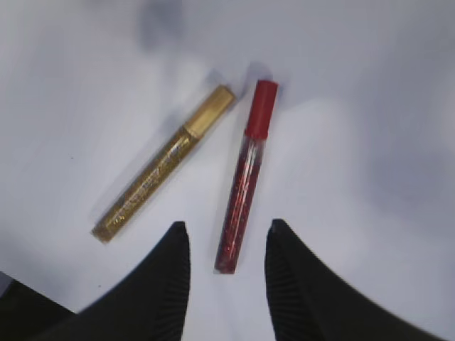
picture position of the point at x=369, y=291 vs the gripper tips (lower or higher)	lower
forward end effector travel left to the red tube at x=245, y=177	8cm
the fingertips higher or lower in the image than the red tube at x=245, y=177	lower
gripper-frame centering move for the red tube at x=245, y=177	right by 1cm / down by 2cm
